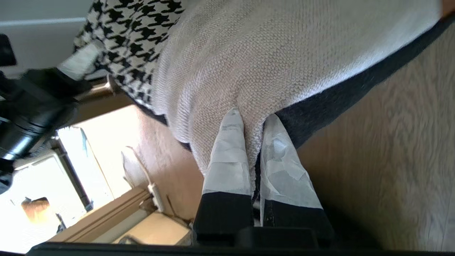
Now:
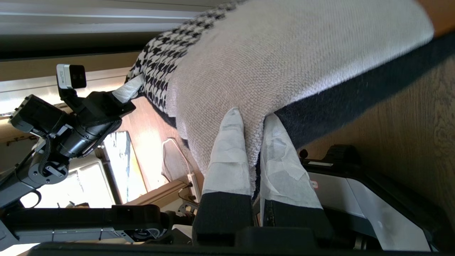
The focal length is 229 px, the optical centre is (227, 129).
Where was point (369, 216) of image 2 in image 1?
out of view
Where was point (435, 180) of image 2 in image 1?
[376, 241]
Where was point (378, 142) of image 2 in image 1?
[328, 198]
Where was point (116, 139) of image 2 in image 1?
[71, 134]
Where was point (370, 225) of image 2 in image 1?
out of view
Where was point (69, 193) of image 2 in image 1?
[24, 191]
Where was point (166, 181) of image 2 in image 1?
[129, 187]
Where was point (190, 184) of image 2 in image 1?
[151, 195]
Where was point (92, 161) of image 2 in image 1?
[46, 155]
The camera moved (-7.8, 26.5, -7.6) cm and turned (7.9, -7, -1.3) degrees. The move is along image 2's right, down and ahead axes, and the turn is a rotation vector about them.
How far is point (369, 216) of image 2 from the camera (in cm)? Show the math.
Match in image 1: out of view, so can't triangulate
Depth by eye ~ 50.0 cm
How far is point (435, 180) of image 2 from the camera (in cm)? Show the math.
Match in image 1: (376, 241)
Lens distortion: too large to triangulate
Depth by eye ~ 59.3 cm
